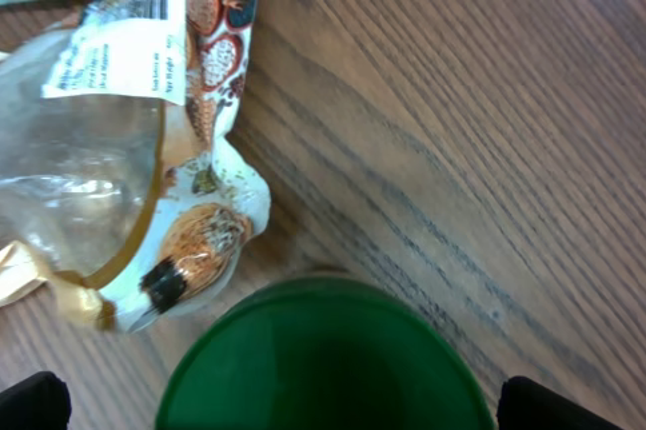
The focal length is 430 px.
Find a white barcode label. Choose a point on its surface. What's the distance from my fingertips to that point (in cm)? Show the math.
Where the fingertips would meet: pixel (291, 397), depth ≈ 9.5 cm
White barcode label: pixel (123, 59), depth ≈ 13.1 cm
Ahead = object depth − fingertip depth = 13.1 − 9.5 = 3.6 cm
Right of the fingertips ≈ -5.1 cm
Down from the fingertips ≈ -9.0 cm
Distance = √(ahead² + right² + down²) = √(3.6² + (-5.1)² + (-9.0)²) = 11.0 cm
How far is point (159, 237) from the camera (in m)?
0.12
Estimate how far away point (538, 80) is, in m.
0.17
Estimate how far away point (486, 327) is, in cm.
16.3
